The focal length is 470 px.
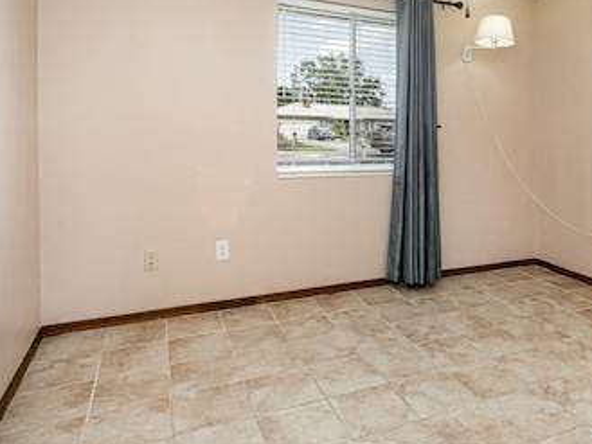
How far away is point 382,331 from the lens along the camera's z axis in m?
2.88

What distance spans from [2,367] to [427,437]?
1768 millimetres

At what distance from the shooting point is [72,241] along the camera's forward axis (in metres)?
3.05

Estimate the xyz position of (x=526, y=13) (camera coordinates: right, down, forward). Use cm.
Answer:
(203, -185, 372)

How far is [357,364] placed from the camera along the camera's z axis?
8.29 ft

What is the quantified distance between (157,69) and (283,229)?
130cm

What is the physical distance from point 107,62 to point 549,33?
134 inches

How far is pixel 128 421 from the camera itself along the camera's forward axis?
2.20 metres

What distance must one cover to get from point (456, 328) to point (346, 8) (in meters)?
2.34

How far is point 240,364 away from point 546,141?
3.04 m

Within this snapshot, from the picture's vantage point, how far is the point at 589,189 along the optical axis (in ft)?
11.1

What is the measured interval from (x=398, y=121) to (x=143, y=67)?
1.72 metres

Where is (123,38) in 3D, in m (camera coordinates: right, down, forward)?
(-0.98, -1.10, 2.93)

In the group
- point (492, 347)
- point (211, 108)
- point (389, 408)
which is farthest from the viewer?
point (211, 108)

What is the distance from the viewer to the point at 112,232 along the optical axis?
3.10 m

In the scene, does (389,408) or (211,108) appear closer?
(389,408)

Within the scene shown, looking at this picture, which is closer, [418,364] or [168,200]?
[418,364]

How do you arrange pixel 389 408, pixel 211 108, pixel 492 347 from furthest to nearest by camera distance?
1. pixel 211 108
2. pixel 492 347
3. pixel 389 408

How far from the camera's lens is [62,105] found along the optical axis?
2.91 meters

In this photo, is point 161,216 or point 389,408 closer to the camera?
point 389,408

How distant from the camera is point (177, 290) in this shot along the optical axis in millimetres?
3265

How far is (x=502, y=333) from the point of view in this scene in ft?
8.98

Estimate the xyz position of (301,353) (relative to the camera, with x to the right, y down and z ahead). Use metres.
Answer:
(0.06, 0.69, 2.69)
